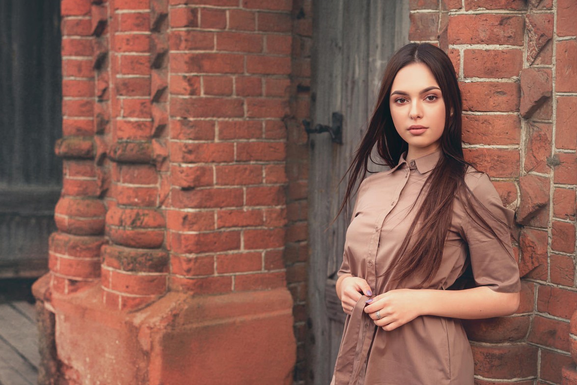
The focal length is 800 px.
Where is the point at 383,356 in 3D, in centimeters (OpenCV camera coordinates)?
(27, 46, 225)

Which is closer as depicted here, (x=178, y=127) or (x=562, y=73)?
(x=562, y=73)

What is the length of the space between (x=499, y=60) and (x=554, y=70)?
16cm

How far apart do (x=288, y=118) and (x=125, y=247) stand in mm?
989

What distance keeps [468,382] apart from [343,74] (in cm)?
184

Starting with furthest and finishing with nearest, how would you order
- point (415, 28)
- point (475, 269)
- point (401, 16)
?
point (401, 16), point (415, 28), point (475, 269)

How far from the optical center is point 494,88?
2.38 metres

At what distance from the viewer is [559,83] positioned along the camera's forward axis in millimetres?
2309

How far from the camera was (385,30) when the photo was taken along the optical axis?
3459 millimetres

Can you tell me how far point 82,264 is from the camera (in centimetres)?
411

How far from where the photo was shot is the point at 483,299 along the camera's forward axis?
7.20 ft

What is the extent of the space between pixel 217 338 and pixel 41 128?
12.8ft

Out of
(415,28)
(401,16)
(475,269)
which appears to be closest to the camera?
(475,269)

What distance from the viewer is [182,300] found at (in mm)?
3641

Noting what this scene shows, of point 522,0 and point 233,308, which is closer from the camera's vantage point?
point 522,0

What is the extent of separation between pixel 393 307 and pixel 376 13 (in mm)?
1724

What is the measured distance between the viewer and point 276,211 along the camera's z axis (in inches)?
150

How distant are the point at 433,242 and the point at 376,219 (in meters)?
0.20

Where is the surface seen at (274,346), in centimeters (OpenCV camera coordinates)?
(-7, 73, 378)

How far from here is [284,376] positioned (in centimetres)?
382

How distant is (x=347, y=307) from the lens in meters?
2.33

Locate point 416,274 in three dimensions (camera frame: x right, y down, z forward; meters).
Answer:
(0.36, 0.23, 2.23)
